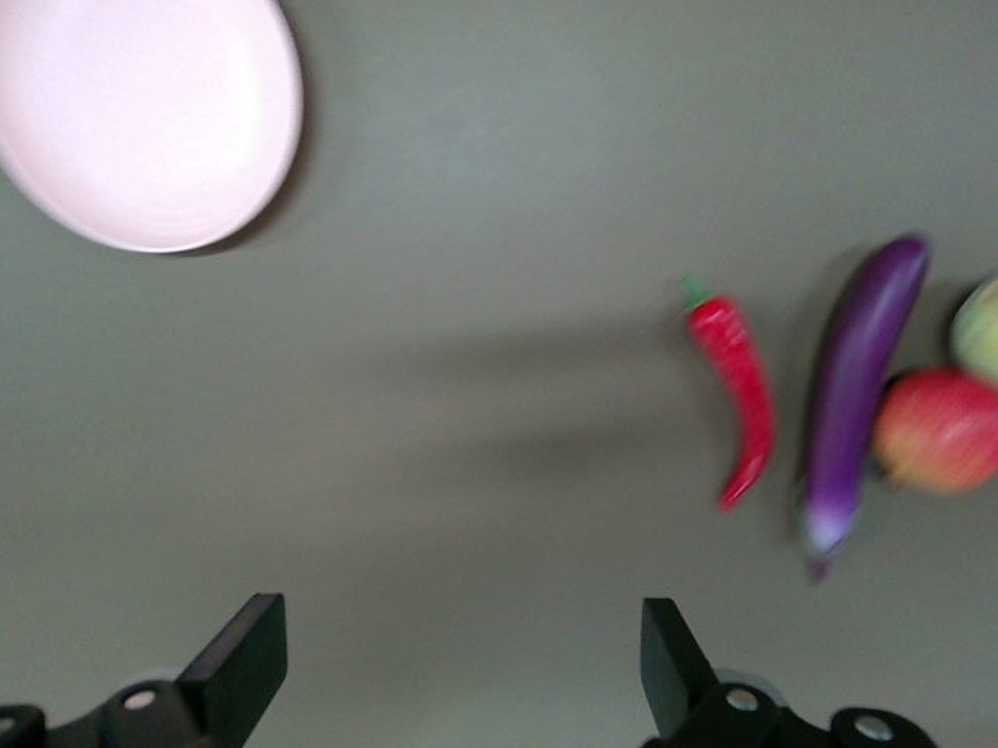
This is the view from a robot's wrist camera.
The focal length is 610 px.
Input: Dragging the mouse pointer from the red chili pepper at pixel (714,320) to the purple eggplant in this image, which way would it move, left or right?
Output: right
Input: Which way do you tap the purple eggplant, right or left in this view, to open the gap between it and the red chili pepper at pixel (714,320)?
Output: right
Input: Sliding the camera sideways to get the pink plate at pixel (150,112) out of the shot quickest, which way should it move, right or left?
Output: right
